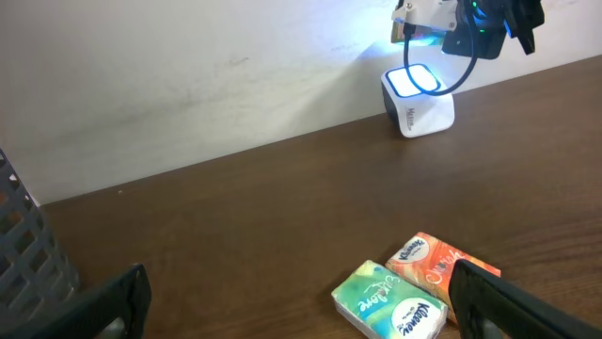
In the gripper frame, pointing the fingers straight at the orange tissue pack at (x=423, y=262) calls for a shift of 10.7 centimeters to the right and 11.5 centimeters down.
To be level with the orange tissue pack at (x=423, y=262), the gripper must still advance 13.1 centimeters.
